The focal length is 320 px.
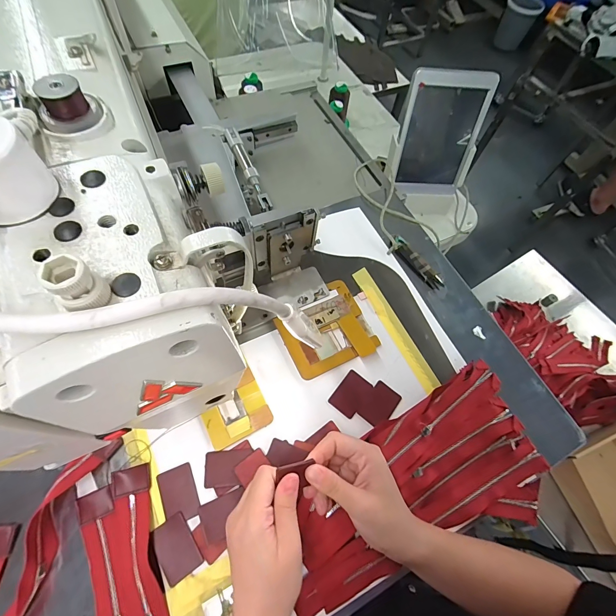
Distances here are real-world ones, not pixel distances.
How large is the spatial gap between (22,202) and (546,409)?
549 millimetres

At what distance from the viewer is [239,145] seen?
0.43 meters

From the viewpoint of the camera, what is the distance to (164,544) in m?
0.32

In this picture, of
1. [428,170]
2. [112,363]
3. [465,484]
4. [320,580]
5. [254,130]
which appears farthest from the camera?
[428,170]

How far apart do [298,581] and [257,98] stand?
76.6 cm

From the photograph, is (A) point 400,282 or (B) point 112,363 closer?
(B) point 112,363

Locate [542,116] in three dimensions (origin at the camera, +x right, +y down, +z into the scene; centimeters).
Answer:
(143.1, -117.3, 198.5)

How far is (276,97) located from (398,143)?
0.882ft

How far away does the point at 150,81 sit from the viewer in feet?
1.85

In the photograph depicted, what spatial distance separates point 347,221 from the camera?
51.7cm

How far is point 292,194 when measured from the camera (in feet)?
1.80

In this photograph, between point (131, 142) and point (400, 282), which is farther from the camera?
point (400, 282)

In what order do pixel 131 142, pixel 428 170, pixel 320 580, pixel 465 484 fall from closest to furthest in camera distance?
pixel 131 142 < pixel 320 580 < pixel 465 484 < pixel 428 170

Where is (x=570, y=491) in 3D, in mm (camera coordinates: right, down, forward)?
(472, 329, 584)

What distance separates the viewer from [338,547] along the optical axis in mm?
324

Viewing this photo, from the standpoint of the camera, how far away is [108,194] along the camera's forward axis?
6.92 inches

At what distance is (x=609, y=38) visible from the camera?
116.1 cm

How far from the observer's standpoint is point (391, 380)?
0.41 metres

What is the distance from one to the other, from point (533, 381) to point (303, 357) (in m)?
0.31

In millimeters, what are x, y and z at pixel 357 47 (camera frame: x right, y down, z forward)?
(235, -1230, 1535)

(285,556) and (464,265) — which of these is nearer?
(285,556)

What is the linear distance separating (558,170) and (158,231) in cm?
255.8

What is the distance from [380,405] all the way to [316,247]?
242 mm
